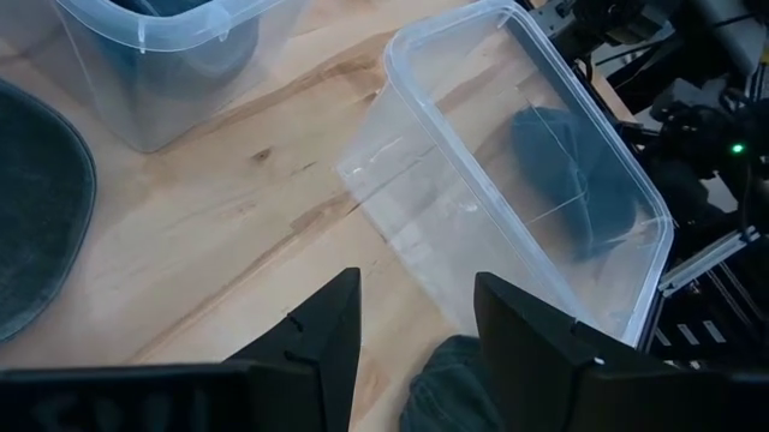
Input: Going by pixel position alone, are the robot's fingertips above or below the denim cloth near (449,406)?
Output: In the photo, the robot's fingertips are above the denim cloth near (449,406).
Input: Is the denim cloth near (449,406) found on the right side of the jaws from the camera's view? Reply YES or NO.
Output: YES
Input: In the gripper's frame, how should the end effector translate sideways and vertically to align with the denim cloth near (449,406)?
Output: It's 4.1 cm right and 20.0 cm down.
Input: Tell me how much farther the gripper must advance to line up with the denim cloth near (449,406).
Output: 15.3 cm more.
